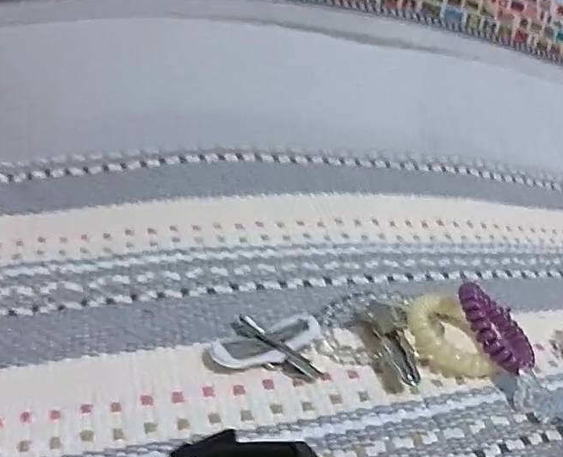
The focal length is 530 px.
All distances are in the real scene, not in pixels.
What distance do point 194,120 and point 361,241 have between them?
0.528ft

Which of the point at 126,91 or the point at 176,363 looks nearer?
the point at 176,363

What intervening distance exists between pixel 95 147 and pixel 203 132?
82 millimetres

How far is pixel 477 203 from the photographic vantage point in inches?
15.69

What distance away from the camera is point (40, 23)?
33.1 cm

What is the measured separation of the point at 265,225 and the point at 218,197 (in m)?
0.040

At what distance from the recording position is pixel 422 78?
1.382 ft

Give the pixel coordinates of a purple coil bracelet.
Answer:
(495,328)

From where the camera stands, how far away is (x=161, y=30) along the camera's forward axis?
0.357 m

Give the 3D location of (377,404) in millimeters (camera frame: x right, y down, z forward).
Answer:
(41, 74, 214)

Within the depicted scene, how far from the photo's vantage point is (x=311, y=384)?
220mm

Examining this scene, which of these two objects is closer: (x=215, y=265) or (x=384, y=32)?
(x=215, y=265)

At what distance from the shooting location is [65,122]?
370 millimetres

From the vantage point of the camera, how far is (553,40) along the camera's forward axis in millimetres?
423

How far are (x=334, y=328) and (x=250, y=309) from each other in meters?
0.043

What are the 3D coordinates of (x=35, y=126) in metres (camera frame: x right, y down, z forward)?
(-0.182, -0.085, 0.365)

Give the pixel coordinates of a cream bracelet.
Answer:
(441, 337)

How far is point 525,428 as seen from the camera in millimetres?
210

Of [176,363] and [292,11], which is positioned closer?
[176,363]
